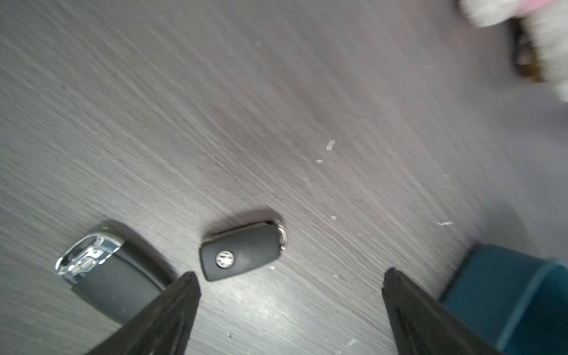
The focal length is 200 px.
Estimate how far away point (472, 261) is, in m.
0.255
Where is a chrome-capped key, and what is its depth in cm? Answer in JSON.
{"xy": [101, 267], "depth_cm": 13.2}
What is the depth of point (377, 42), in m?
0.195
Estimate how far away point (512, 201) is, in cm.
28.7
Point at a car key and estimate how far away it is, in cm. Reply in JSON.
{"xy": [242, 251], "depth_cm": 15.5}
